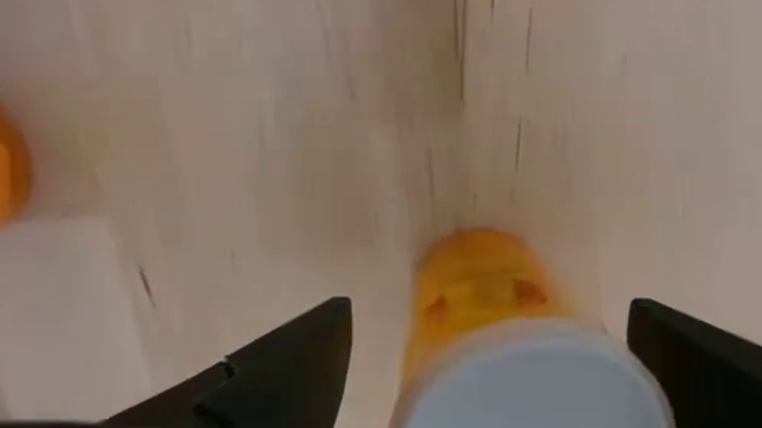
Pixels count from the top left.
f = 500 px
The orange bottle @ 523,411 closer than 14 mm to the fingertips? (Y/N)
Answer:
N
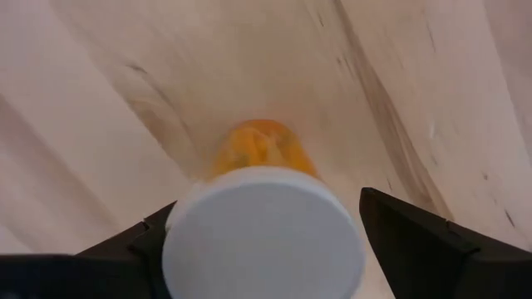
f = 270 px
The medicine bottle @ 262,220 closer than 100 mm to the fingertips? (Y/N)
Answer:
Y
